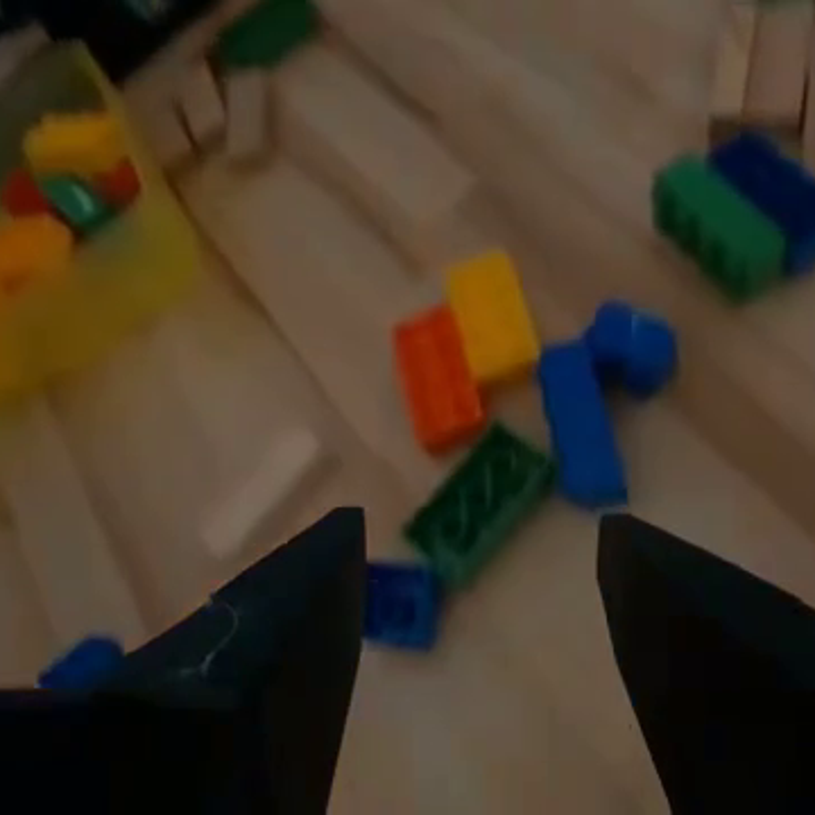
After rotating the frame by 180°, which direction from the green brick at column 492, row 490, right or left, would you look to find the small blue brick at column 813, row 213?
left
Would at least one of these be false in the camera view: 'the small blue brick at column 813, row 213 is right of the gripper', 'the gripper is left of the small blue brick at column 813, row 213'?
no
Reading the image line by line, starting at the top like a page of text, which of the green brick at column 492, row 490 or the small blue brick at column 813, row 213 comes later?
the green brick
